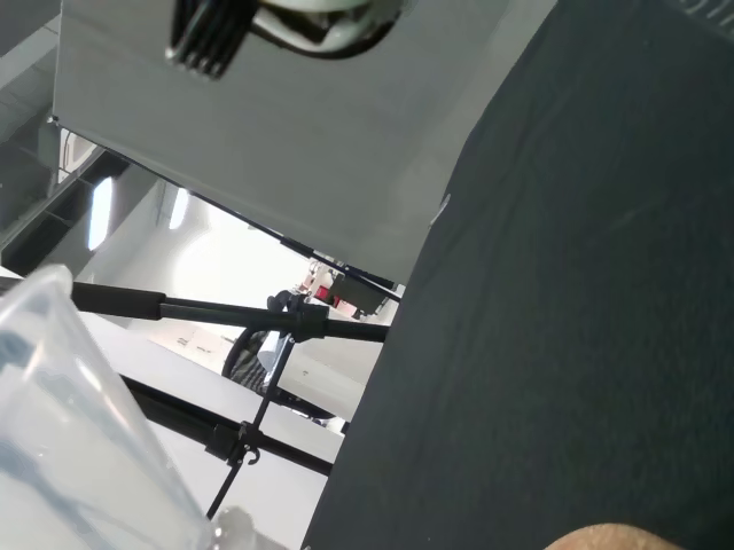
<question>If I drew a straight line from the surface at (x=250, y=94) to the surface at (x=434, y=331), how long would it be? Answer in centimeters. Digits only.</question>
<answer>101.9</answer>
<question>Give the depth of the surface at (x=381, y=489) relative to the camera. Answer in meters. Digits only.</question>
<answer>0.402</answer>
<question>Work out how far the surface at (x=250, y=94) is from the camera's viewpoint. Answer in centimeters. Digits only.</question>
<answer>137.8</answer>
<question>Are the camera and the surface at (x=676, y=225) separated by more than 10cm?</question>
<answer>yes</answer>
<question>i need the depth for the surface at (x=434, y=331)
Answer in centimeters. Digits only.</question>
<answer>48.1</answer>
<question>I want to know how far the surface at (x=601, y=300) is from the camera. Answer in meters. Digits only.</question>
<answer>0.247</answer>
